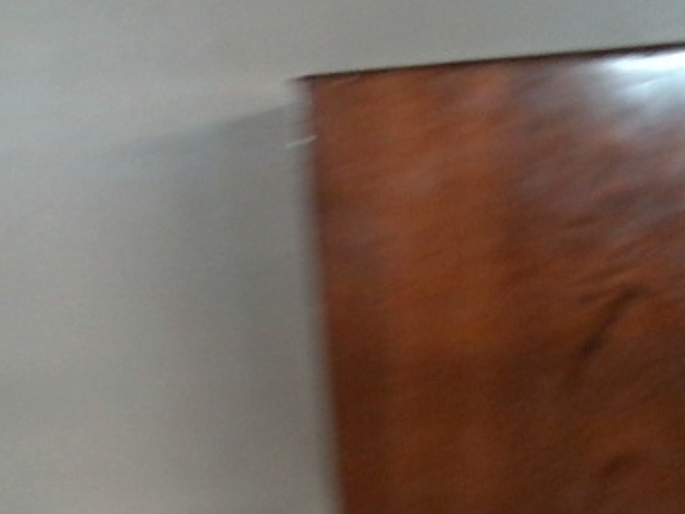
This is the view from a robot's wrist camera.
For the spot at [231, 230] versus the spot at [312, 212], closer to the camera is the spot at [312, 212].
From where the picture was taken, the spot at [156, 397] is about 59.9 centimetres away.
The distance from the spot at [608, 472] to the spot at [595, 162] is 15.9 centimetres.
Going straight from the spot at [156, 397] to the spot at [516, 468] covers 32.4 centimetres.
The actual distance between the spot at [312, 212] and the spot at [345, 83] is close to 6.3 centimetres.
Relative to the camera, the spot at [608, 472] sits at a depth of 38.4 centimetres.
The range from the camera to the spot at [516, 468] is 38.4 centimetres.
